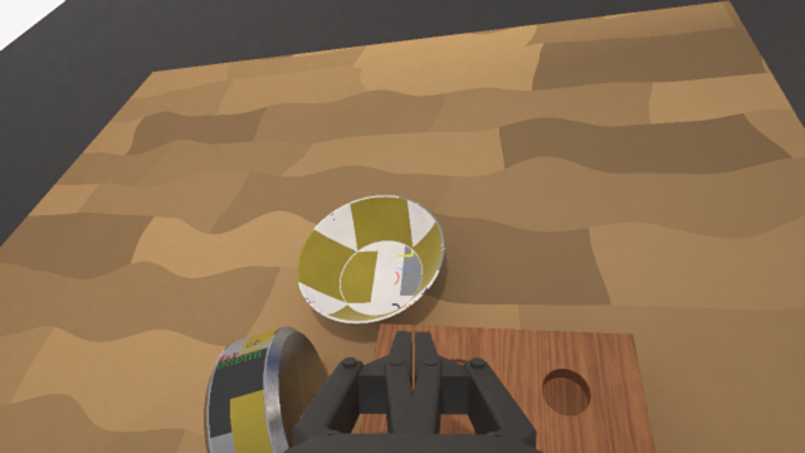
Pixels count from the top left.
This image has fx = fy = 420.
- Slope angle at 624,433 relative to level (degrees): 0
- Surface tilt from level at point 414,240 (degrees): 55
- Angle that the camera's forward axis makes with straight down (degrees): 40
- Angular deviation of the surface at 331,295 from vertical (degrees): 34
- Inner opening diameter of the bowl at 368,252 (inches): 4
